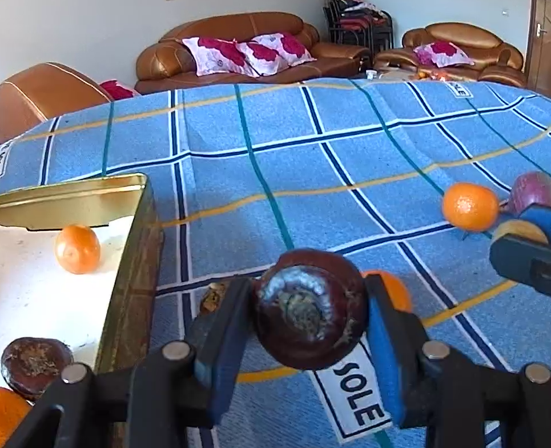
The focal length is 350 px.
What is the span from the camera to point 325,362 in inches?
4.11

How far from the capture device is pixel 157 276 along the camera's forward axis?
232 millimetres

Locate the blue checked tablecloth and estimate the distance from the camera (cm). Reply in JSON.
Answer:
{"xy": [316, 160], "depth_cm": 34.3}

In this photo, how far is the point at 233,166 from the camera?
333 millimetres

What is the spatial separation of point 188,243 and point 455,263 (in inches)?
7.78

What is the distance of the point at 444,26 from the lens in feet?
9.718

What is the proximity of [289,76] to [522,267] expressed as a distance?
8.387ft

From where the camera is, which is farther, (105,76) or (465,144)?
(105,76)

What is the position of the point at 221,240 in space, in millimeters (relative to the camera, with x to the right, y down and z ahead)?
(-41, 13, 264)

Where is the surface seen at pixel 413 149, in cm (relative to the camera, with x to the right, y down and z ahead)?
(14.9, -8.0, 35.1)

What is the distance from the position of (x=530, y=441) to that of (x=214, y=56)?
2486 millimetres

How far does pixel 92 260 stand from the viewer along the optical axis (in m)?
0.220

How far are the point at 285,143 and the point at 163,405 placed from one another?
316mm

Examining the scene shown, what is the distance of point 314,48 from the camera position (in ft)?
10.322

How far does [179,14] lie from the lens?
243.5 centimetres

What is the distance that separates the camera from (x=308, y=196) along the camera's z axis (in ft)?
0.971

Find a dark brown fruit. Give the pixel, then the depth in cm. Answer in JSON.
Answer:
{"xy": [312, 308], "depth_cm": 10.2}

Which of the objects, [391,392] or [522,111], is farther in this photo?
[522,111]

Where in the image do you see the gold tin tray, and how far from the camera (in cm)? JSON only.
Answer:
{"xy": [133, 240], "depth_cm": 19.2}

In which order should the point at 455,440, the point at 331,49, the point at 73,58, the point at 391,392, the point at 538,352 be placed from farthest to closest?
the point at 331,49, the point at 73,58, the point at 538,352, the point at 391,392, the point at 455,440
